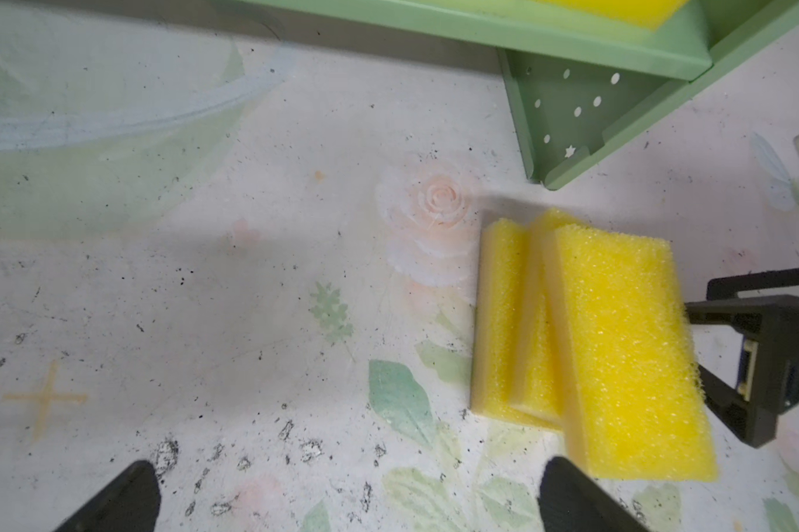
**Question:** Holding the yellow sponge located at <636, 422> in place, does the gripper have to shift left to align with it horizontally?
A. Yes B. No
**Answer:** B. No

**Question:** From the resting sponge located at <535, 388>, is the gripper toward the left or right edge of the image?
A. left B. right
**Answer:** A. left

